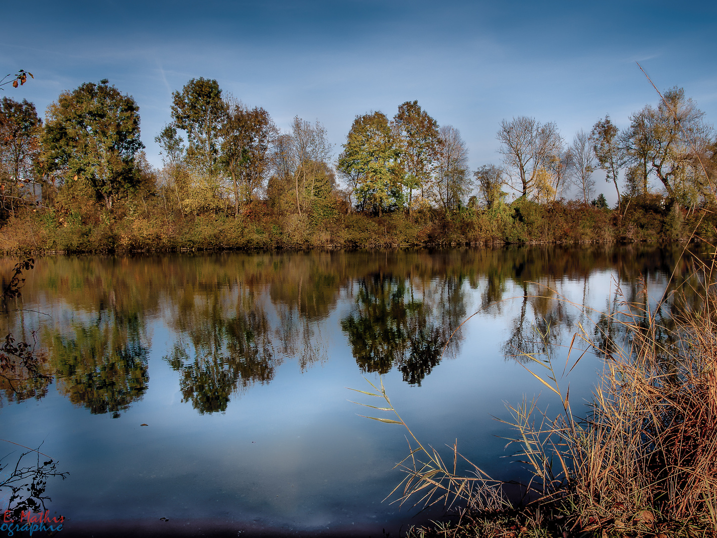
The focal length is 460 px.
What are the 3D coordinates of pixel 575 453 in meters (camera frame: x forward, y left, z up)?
(3.62, -1.74, -1.47)

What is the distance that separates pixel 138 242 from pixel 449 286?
2705 centimetres

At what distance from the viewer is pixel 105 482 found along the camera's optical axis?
3.95 metres

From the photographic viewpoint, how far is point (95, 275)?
62.6 feet

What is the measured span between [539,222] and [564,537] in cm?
3696

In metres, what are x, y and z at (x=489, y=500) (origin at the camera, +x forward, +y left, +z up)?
(3.04, -0.88, -1.55)

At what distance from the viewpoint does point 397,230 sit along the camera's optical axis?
1448 inches

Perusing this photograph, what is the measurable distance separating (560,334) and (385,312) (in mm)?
3896

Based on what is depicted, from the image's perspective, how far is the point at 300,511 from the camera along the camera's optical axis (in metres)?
3.47

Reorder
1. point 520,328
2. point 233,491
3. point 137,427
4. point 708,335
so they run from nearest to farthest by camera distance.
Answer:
point 708,335, point 233,491, point 137,427, point 520,328

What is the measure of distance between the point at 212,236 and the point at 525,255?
878 inches

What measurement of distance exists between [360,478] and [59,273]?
2084 cm

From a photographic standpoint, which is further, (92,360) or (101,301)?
(101,301)

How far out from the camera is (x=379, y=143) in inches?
1452

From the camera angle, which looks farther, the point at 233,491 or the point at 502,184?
the point at 502,184

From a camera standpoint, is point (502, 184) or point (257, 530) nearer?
point (257, 530)

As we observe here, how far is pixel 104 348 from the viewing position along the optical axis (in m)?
8.16

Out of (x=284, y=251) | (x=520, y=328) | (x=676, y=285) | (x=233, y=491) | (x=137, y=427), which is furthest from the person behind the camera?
(x=284, y=251)

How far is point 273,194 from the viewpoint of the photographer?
41.5m

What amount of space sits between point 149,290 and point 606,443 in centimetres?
1452

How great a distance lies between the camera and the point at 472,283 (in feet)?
49.3

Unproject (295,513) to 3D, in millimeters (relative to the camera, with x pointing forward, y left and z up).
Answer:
(3438, 470, -1825)

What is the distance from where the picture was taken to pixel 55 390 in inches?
244
